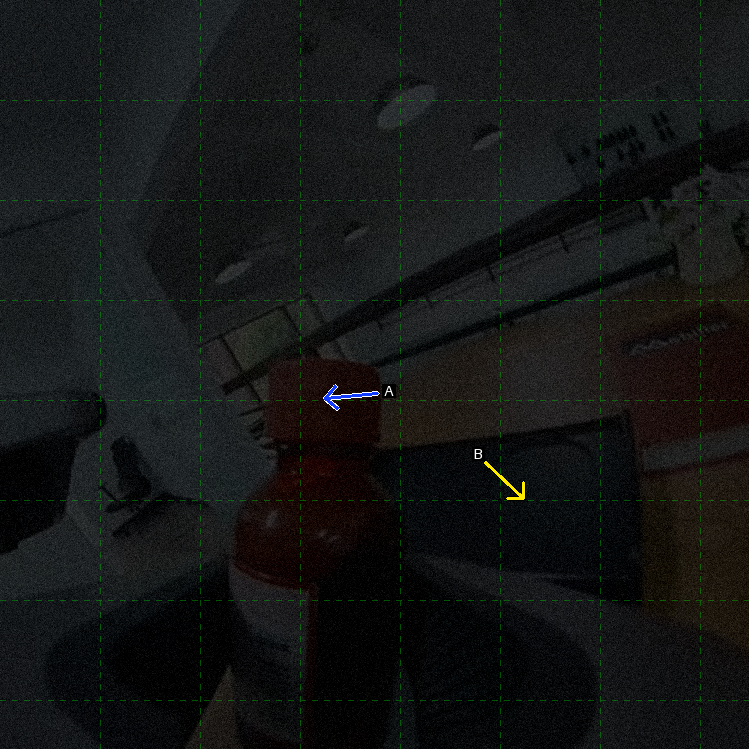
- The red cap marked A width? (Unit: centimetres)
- 3.0 cm
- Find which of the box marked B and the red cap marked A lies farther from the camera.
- the box
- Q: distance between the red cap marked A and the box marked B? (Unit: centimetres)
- 19.8 cm
